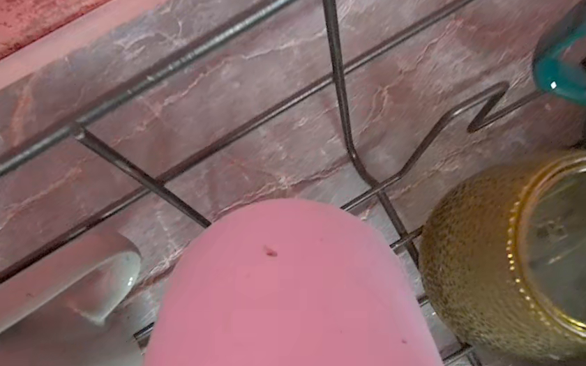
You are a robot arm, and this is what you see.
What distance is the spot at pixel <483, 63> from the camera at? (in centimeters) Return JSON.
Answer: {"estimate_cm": 25.2}
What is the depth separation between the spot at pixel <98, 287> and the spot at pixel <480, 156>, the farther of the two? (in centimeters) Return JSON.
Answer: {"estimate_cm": 4.6}
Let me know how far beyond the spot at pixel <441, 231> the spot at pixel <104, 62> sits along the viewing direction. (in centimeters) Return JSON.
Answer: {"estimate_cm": 9.9}
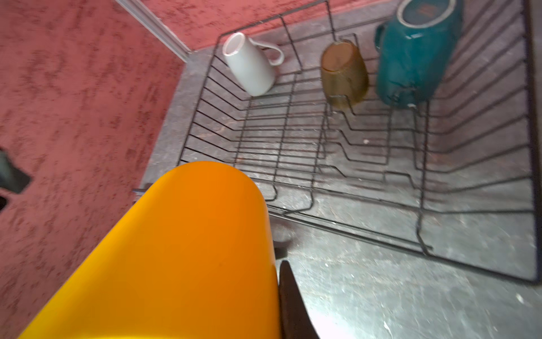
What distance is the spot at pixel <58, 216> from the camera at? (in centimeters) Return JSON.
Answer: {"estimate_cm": 54.0}
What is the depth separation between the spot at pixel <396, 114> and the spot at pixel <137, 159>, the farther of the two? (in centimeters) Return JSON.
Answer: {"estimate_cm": 37.9}
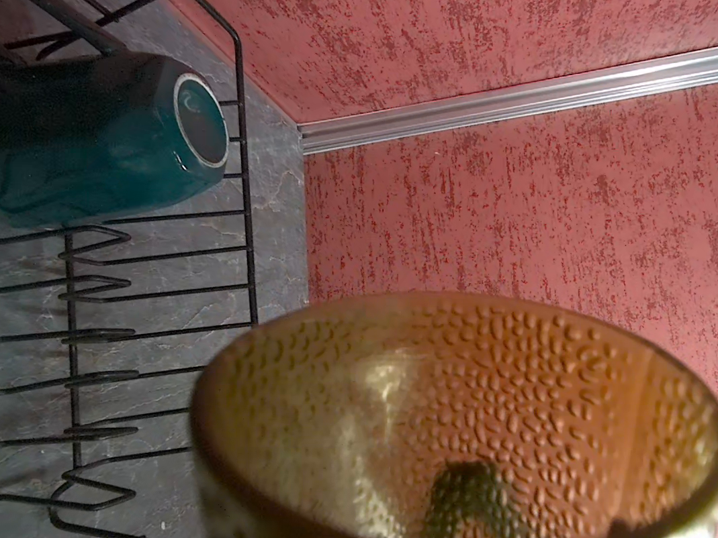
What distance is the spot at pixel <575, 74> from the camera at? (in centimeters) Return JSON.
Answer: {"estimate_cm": 62.2}
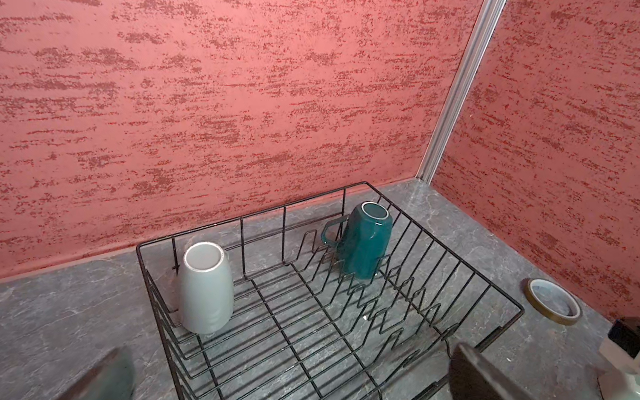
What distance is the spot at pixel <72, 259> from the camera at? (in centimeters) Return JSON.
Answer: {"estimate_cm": 52.7}
